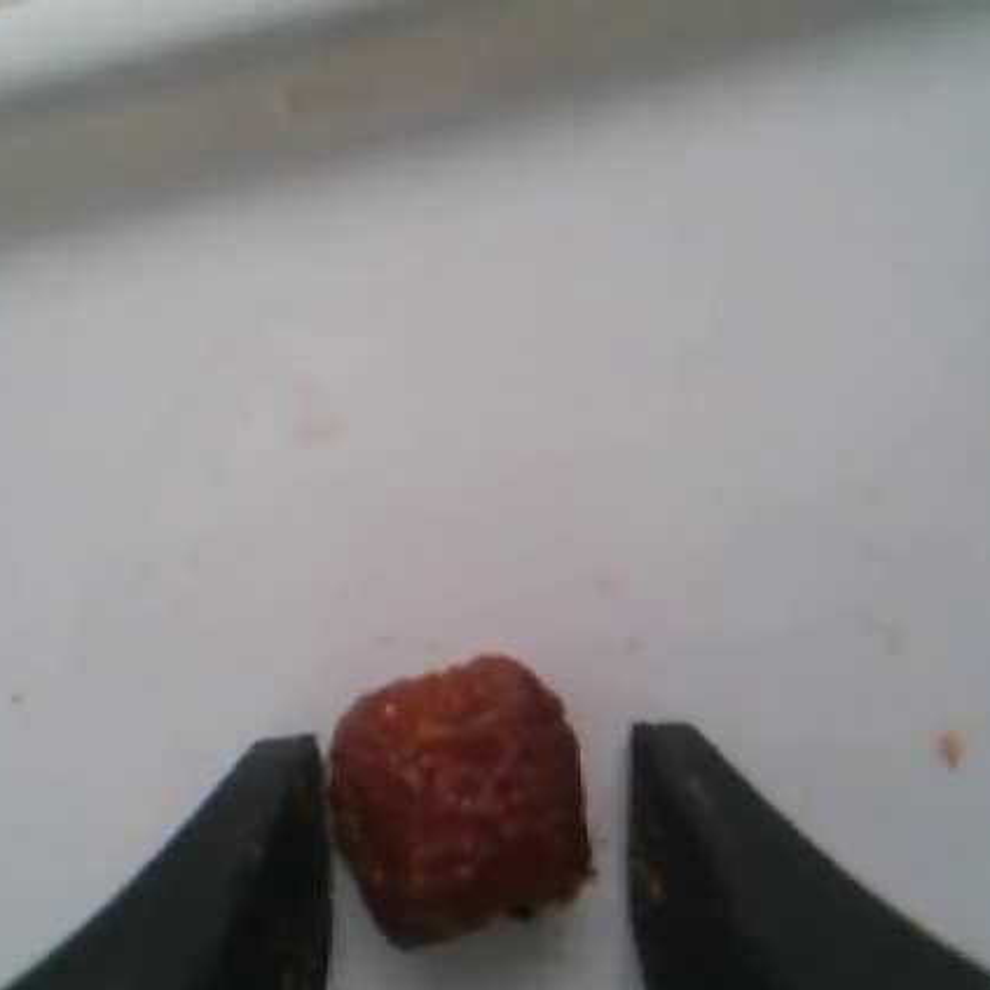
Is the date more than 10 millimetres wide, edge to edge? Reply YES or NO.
YES
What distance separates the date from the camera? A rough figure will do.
96 millimetres, roughly.
